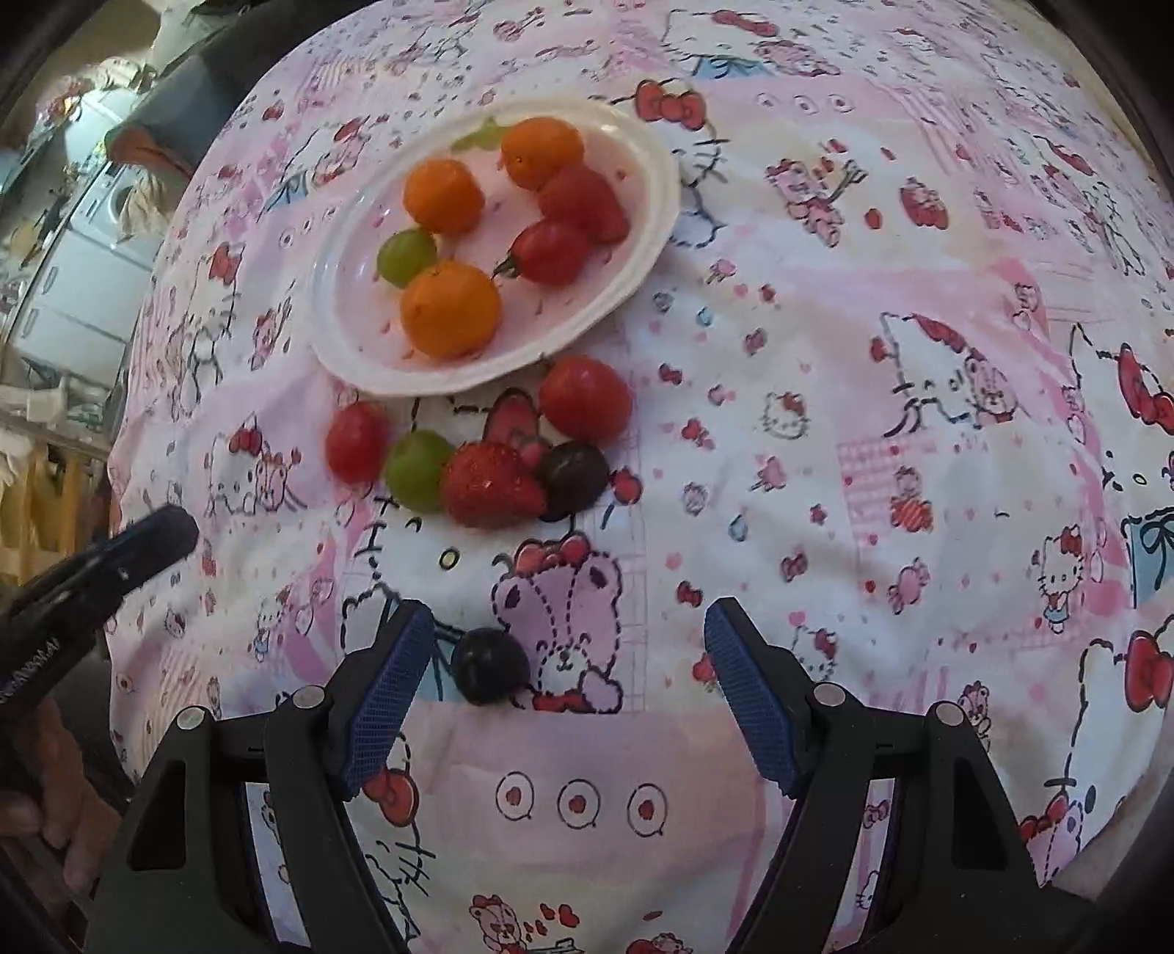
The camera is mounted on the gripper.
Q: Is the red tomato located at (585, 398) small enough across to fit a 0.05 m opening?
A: Yes.
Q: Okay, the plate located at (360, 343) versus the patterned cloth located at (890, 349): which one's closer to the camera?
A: The patterned cloth.
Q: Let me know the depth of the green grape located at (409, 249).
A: 0.192 m.
